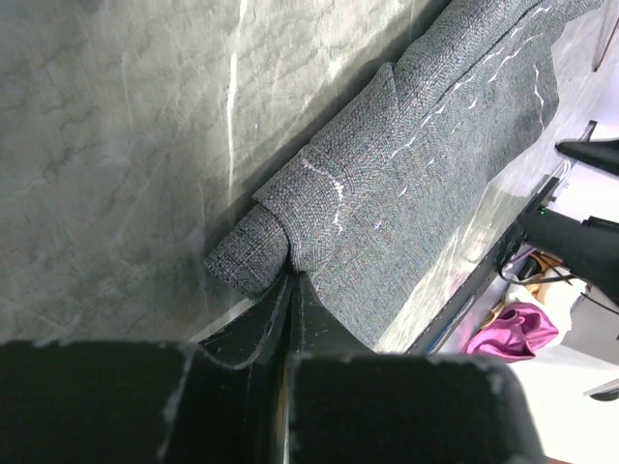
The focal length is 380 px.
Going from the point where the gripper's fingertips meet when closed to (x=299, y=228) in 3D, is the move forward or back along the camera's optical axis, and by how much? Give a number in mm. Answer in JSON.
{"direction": "back", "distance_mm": 24}

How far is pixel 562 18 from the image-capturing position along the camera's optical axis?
21.1cm

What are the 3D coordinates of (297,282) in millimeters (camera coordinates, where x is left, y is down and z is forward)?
(4, 16, 127)

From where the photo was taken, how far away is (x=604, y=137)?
0.711 m

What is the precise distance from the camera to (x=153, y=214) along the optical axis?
10.1 centimetres

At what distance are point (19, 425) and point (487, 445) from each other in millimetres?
37

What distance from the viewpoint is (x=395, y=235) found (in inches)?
8.09

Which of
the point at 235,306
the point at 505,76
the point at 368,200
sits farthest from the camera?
the point at 505,76

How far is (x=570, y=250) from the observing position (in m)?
0.251

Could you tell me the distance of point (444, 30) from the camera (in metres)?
0.147

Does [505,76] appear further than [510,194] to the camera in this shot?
No

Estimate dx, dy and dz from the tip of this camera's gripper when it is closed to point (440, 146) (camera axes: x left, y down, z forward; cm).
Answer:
(-7.4, -6.3, 4.4)

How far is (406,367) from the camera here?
0.032m

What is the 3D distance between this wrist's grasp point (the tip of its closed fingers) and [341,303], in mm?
55

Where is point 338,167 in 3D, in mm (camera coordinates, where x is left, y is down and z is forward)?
(-10, -23, 129)

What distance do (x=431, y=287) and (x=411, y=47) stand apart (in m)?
0.255

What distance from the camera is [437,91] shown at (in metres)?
0.155

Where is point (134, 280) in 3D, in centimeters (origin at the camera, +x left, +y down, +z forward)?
(4.9, 1.3, 10.6)

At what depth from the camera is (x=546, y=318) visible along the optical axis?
0.820 meters

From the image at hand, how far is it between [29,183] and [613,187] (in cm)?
95.3

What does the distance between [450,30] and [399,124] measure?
0.141 ft

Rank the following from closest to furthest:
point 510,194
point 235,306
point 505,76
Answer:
point 235,306 → point 505,76 → point 510,194

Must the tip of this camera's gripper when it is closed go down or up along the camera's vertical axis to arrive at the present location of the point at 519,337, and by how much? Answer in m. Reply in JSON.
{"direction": "down", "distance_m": 0.212}

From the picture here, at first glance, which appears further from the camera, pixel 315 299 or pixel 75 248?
pixel 315 299

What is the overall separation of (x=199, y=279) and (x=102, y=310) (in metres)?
0.031

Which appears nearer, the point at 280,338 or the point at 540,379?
the point at 280,338

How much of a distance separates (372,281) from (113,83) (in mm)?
163
